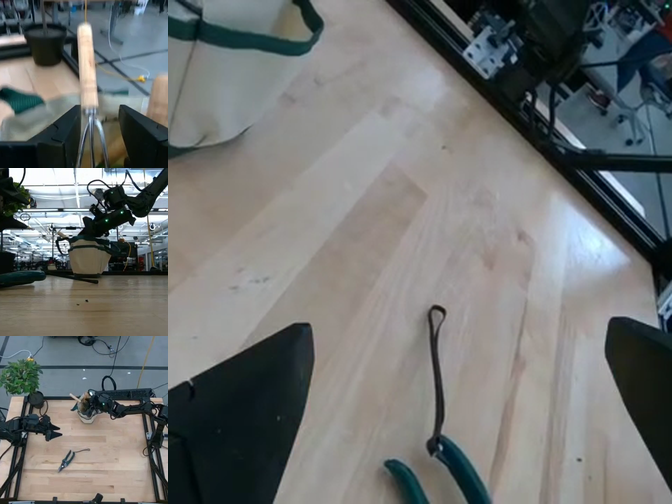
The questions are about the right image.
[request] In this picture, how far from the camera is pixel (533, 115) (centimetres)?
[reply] Approx. 67.0 centimetres.
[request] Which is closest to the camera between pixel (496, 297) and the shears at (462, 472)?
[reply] The shears at (462, 472).
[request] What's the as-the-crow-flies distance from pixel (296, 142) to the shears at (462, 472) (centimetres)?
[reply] Approx. 26.9 centimetres.
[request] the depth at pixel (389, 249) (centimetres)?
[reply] Approx. 36.4 centimetres.
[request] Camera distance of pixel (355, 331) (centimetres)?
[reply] Approx. 30.2 centimetres.
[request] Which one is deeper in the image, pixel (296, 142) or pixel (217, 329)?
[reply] Pixel (296, 142).
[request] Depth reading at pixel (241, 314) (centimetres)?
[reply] Approx. 25.9 centimetres.
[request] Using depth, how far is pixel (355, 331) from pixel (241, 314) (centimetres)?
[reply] Approx. 7.5 centimetres.
